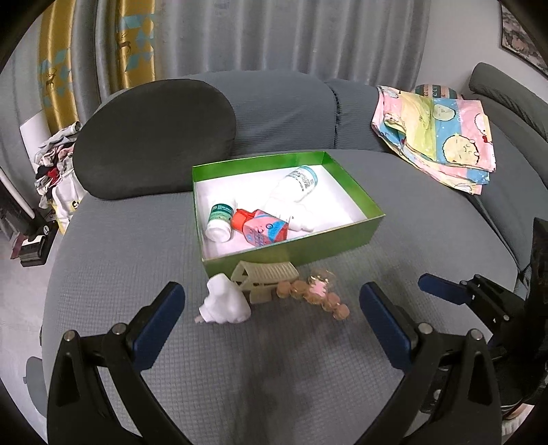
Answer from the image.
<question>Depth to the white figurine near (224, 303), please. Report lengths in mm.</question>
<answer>roughly 209mm</answer>
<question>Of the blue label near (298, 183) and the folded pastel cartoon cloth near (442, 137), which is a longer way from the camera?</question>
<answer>the folded pastel cartoon cloth</answer>
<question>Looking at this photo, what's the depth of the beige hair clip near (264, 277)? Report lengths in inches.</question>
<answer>roughly 9in</answer>
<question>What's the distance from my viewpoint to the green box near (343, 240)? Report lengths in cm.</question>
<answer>roughly 28cm</answer>
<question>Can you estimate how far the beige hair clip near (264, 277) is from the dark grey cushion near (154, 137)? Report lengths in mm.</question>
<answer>roughly 334mm</answer>
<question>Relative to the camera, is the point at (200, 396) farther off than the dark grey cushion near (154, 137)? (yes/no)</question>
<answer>no</answer>
